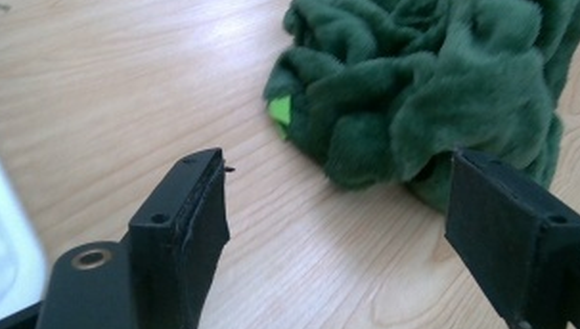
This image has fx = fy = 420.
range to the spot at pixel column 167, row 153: 212 millimetres.
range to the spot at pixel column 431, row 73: 165 millimetres.
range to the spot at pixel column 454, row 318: 173 millimetres.
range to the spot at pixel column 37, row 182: 195 millimetres.
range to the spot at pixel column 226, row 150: 216 millimetres.
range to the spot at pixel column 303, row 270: 180 millimetres.
